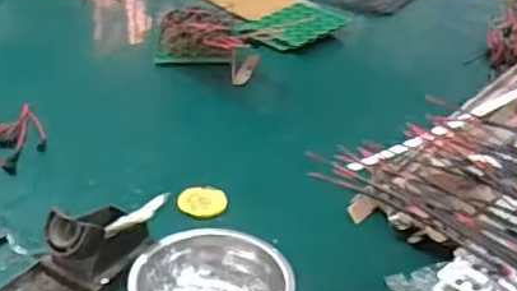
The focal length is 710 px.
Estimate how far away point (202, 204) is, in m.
0.711
